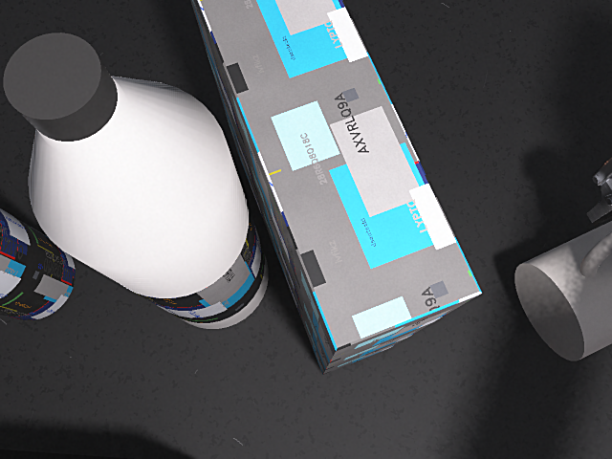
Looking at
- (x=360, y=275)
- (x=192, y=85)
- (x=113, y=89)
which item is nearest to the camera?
(x=113, y=89)

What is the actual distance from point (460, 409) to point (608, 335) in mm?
127

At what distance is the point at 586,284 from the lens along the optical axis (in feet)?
1.21

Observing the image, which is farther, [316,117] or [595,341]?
[595,341]

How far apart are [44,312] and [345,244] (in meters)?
0.33

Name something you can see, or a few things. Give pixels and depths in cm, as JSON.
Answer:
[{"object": "bottle", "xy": [137, 183], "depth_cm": 21.5}]

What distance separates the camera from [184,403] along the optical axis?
451 mm

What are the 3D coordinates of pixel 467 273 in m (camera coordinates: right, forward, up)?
(0.058, 0.212, -0.016)

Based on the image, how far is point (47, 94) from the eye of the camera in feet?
0.58

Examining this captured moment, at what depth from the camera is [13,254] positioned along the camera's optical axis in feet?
1.23

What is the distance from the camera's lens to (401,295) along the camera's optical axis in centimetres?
21.0

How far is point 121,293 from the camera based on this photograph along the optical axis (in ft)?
1.56

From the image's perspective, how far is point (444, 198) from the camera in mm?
494

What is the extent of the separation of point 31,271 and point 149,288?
6.26 inches

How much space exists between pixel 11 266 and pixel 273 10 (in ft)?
0.82

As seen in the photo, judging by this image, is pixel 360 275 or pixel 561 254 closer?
pixel 360 275

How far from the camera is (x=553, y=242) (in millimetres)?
483

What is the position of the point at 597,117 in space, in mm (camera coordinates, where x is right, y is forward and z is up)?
(256, 513, 99)
